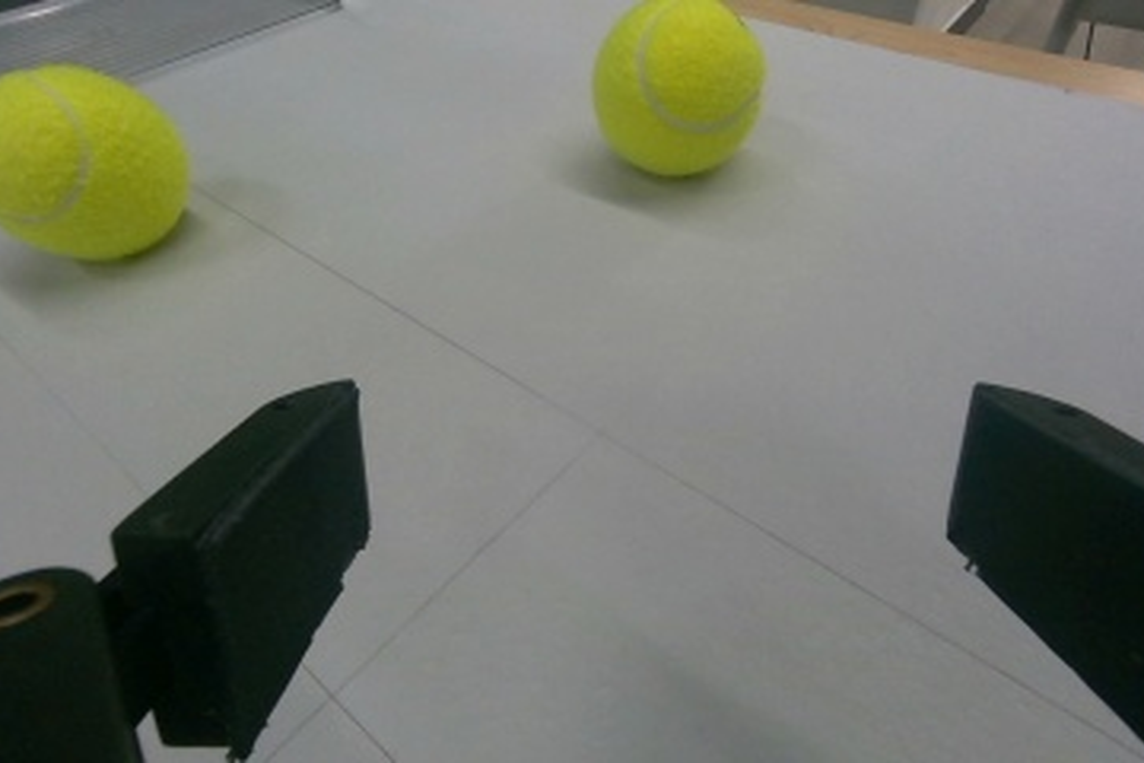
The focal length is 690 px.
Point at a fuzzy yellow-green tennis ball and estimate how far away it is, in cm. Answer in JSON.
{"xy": [71, 151], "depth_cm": 22.1}
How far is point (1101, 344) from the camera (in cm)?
21.3
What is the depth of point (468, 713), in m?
0.144
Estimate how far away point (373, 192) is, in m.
0.289
